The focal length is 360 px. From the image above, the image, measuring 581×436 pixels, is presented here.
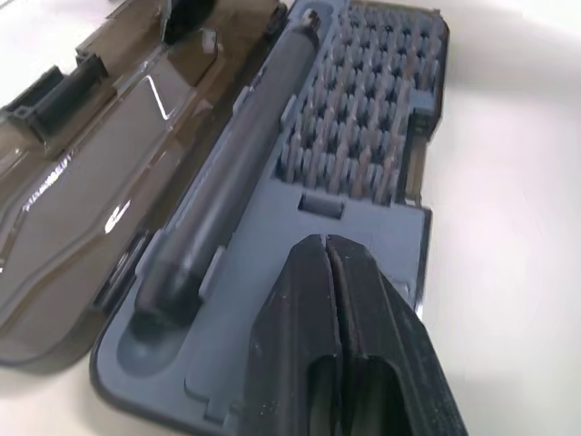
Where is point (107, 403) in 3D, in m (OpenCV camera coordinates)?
(-0.044, 0.045, 0.086)

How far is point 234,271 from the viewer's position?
0.098 m

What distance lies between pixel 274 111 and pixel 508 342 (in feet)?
0.336

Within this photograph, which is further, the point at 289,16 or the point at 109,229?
the point at 289,16

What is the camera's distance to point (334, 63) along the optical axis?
0.146m

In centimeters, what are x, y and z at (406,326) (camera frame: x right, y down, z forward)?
(2.0, 1.8, 6.1)

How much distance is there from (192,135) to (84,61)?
0.199 ft

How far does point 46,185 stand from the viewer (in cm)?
13.2

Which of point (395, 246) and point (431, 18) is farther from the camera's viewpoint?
point (431, 18)

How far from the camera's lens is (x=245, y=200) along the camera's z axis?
0.109m

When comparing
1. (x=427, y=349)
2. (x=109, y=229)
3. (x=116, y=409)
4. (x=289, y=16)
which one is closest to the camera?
(x=427, y=349)

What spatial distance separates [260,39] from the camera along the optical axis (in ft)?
0.561

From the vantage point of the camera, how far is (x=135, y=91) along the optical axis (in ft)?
0.503

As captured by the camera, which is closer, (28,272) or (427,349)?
(427,349)

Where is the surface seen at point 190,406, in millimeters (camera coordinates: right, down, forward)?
(-23, 43, 82)

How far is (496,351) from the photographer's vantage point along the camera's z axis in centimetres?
9.9

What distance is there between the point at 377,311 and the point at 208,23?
0.171m

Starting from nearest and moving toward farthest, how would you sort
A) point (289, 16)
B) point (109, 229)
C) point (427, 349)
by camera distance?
point (427, 349)
point (109, 229)
point (289, 16)

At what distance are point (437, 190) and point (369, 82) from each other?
0.164ft

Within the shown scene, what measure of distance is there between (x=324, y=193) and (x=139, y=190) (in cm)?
6.5

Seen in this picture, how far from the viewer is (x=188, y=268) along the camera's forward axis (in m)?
0.090

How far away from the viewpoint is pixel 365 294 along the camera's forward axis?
65 millimetres

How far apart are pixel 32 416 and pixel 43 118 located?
10.2cm
